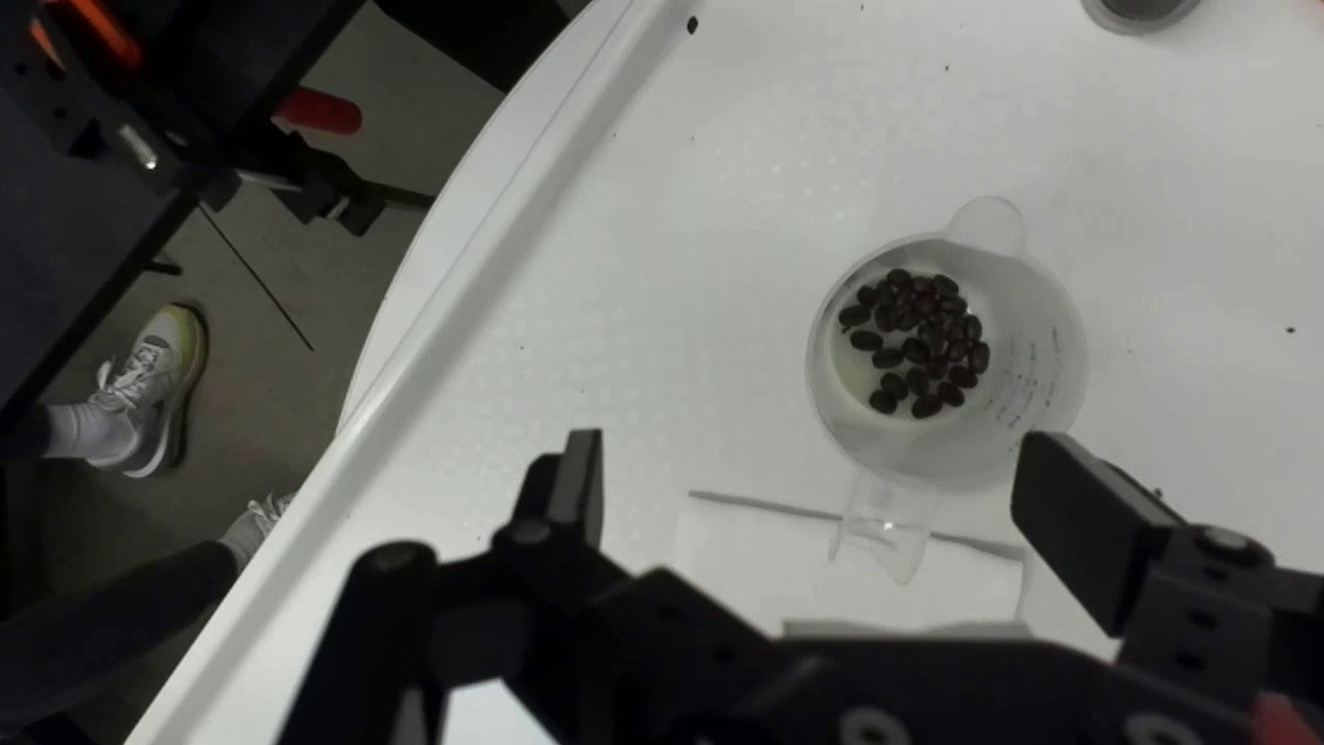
Find the true width of the handle near (986, 226). Answer in millimeters. Answer in a sentence. Answer: Measured across, the handle near (986, 226) comes to 28mm.
